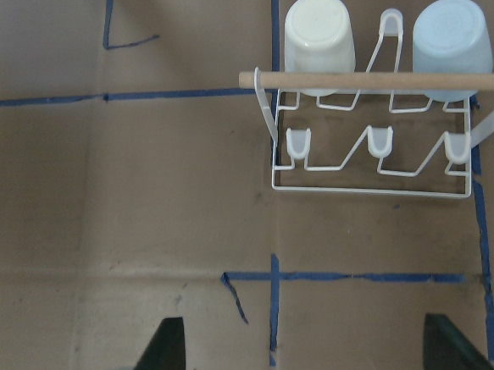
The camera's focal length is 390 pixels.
tcp to the cup @ (319, 41) along the approach axis, how far
I need it in cm. Approx. 22.5cm
what sideways move puts the gripper in line with the cup @ (319, 41), in cm? 3.0cm right
Give the vertical distance between the gripper's pointing direction and the cup @ (319, 41) in the hand-mounted camera view. I need it in cm. 16.6cm up
